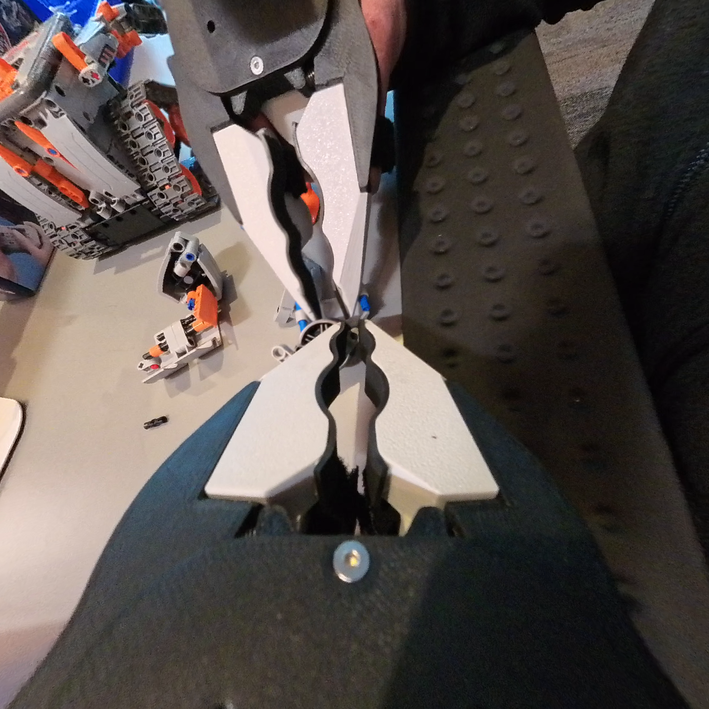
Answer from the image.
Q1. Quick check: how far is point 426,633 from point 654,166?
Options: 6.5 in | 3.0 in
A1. 6.5 in

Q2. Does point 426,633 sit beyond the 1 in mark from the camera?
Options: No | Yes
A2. Yes

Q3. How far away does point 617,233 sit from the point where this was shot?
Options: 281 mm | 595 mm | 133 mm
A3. 133 mm

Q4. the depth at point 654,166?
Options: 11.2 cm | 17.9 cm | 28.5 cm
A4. 11.2 cm

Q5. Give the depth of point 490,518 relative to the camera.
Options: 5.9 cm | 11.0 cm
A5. 5.9 cm

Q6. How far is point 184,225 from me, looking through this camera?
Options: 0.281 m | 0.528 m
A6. 0.281 m

